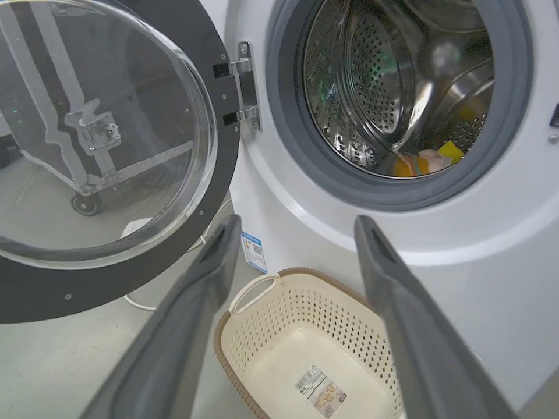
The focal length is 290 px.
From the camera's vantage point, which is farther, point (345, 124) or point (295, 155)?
point (345, 124)

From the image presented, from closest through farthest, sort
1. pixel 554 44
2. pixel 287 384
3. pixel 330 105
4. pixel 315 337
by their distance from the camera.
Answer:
pixel 554 44 → pixel 287 384 → pixel 315 337 → pixel 330 105

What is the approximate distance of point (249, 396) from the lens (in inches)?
15.23

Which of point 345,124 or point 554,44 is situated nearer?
point 554,44

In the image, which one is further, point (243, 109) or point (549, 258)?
point (243, 109)

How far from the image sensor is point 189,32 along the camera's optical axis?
384 mm

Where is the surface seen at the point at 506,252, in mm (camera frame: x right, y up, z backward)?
(257, -49, -308)

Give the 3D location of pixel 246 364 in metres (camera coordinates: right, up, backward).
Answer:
(-0.064, -0.297, -0.546)

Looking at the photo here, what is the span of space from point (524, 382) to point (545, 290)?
17.1 cm

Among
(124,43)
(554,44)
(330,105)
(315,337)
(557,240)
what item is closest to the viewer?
(554,44)

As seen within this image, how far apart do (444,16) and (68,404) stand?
1066 millimetres

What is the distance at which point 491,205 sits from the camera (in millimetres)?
313

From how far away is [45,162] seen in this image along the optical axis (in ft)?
1.11

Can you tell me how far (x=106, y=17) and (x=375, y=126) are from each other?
2.062 feet

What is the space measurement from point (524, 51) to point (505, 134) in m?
0.08

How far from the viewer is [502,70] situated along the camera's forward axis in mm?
249

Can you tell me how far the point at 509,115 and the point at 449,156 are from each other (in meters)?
0.34

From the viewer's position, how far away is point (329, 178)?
46.7cm

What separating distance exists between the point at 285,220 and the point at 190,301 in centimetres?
49.1

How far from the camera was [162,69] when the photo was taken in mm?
382

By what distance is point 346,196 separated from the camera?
18.09 inches

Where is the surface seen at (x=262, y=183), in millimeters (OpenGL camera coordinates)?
(-33, 52, -558)

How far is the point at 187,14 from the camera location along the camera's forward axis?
14.70 inches
